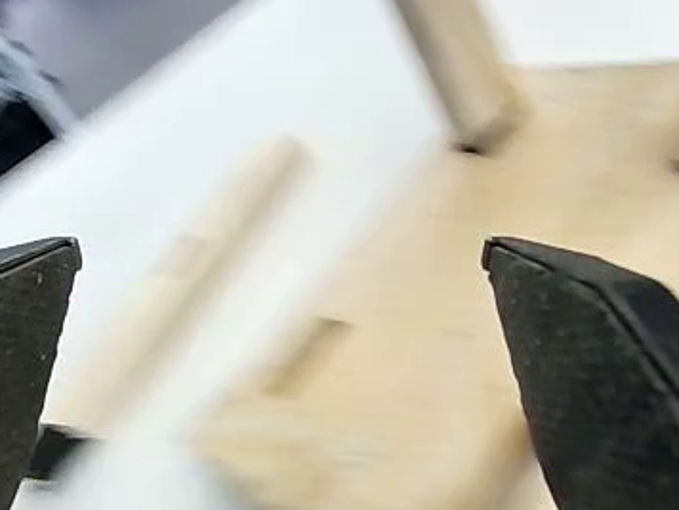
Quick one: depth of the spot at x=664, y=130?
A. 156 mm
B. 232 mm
B
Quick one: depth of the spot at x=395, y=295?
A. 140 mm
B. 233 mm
B
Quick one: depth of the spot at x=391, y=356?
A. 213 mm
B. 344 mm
A
